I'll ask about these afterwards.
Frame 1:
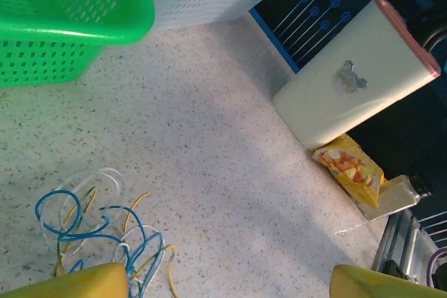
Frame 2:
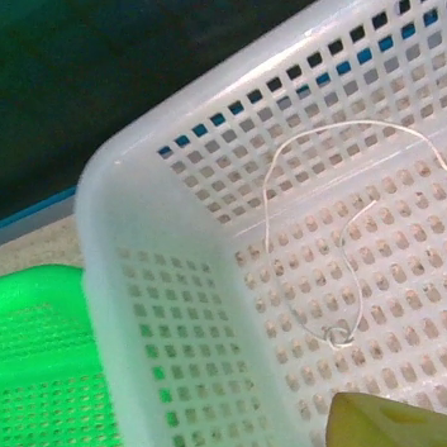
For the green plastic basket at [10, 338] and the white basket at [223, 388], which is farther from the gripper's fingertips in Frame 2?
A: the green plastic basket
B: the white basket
A
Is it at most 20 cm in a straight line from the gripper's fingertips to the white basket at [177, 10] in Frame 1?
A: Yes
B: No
B
